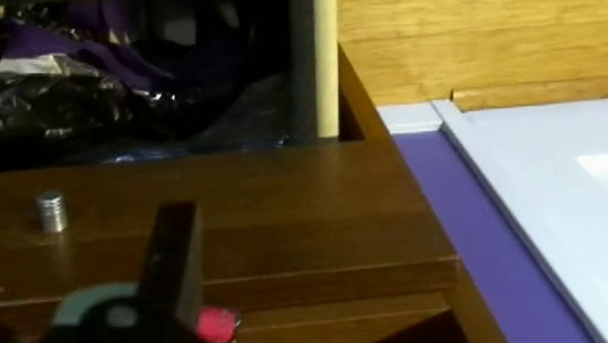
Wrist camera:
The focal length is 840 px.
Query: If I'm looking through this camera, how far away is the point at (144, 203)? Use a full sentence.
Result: The estimated depth of the point at (144, 203) from the camera is 40.1 cm.
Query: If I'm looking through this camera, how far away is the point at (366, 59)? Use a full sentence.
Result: The estimated depth of the point at (366, 59) from the camera is 149.9 cm.
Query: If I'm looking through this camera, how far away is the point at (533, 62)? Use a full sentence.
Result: The estimated depth of the point at (533, 62) from the camera is 154.5 cm.
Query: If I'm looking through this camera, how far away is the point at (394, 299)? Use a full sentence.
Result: The estimated depth of the point at (394, 299) from the camera is 35.4 cm.
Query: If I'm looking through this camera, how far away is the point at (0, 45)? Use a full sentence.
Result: The estimated depth of the point at (0, 45) from the camera is 53.8 cm.
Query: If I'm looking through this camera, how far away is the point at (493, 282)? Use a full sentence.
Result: The estimated depth of the point at (493, 282) from the camera is 107.1 cm.
